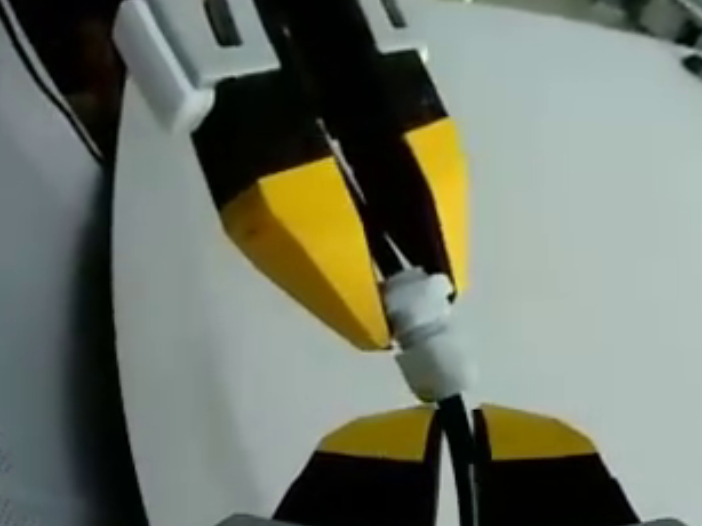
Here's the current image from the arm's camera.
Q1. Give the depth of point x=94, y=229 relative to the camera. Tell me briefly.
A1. That's 30.1 centimeters.

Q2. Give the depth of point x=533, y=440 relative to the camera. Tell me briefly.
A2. That's 8.7 centimeters.

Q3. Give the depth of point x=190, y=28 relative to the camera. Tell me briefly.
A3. That's 8.5 centimeters.

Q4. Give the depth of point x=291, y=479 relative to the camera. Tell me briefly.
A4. That's 23.6 centimeters.

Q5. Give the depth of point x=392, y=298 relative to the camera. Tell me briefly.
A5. That's 11.1 centimeters.

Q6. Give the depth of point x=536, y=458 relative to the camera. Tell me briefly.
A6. That's 8.1 centimeters.

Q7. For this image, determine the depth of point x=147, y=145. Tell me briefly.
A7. Looks like 33.4 centimeters.

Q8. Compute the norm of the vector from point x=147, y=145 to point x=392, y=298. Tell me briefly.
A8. About 29.2 centimeters, straight-line.

